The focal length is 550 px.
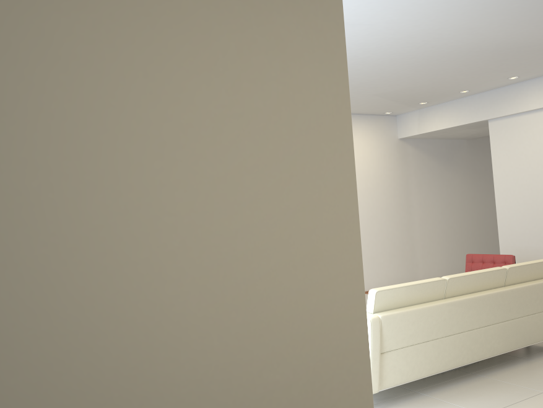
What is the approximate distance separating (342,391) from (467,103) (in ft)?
24.9

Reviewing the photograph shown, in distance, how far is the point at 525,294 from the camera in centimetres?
497

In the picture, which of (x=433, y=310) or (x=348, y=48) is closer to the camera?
(x=433, y=310)

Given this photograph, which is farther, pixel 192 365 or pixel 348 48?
pixel 348 48

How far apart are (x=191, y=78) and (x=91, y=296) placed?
0.74m

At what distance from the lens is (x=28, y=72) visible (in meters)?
1.54

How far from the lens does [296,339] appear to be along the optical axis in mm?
1934

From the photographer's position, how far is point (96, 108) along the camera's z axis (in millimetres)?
1630

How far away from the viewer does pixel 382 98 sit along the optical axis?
330 inches

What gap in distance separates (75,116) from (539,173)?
755cm

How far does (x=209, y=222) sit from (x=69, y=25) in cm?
72

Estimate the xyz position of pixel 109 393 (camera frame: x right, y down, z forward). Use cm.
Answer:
(-46, 54, 161)

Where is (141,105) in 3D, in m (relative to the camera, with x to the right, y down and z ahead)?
(-0.40, -0.31, 1.70)

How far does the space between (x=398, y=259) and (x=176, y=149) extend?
8.64 metres

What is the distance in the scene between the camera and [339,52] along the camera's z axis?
2.09 m

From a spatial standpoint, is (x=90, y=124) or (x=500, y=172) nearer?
(x=90, y=124)

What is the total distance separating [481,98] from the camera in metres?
8.41

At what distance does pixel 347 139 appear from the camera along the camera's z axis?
2.09 m

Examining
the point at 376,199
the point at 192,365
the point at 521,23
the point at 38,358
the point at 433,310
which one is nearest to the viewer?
the point at 38,358

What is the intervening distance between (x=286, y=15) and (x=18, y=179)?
107 cm

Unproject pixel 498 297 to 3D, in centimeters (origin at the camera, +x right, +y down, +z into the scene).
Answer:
(199, 82, 478)

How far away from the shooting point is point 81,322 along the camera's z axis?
1583 millimetres

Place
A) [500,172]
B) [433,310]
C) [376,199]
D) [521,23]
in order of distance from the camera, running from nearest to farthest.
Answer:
1. [433,310]
2. [521,23]
3. [500,172]
4. [376,199]
